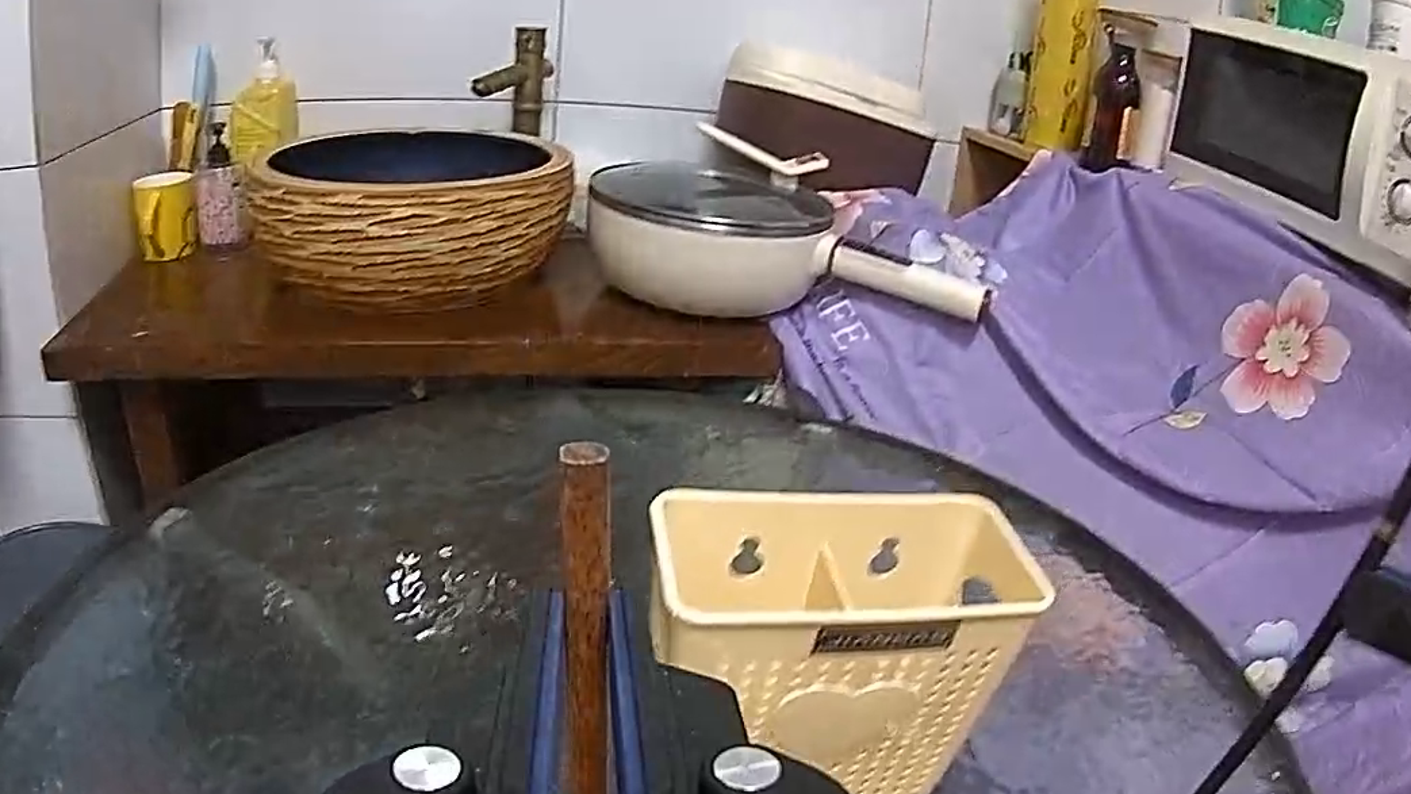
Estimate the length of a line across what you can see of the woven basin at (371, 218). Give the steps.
True size ≈ 34.2 cm
Opposite edges: (253, 220), (564, 220)
Size in pixels = 564 − 253 = 311 px
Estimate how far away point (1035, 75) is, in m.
1.123
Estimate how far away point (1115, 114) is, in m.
0.961
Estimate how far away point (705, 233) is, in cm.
82.9
